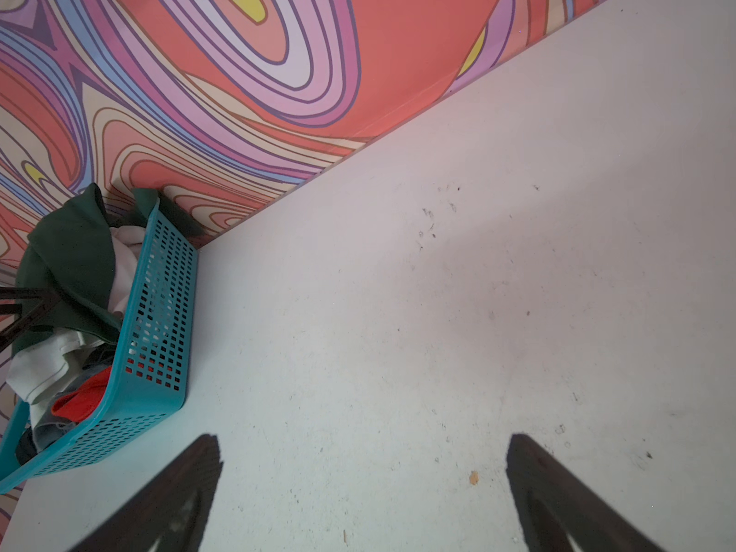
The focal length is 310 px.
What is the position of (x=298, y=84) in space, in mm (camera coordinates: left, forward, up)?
(93, 406, 237)

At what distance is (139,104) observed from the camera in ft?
1.351

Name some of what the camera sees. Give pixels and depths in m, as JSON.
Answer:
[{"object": "white t-shirt", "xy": [40, 367], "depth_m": 0.339}, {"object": "basket", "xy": [145, 382], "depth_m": 0.349}]

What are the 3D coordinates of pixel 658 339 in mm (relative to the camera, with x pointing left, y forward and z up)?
(-178, 196, -37)

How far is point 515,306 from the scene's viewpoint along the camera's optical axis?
0.806 ft

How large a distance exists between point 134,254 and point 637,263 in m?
0.595

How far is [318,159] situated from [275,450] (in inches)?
15.19

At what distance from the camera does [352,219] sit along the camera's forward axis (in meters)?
0.389

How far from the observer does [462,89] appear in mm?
387

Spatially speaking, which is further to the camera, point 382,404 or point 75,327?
point 75,327

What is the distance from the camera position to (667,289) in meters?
0.204

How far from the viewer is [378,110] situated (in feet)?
1.440

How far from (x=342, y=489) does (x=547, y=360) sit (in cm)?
18.5

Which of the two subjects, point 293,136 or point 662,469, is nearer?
point 662,469

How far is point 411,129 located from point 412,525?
390 millimetres

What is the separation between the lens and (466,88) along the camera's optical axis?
385 millimetres

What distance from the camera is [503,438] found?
0.213 meters

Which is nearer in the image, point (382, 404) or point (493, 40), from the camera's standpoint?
point (382, 404)
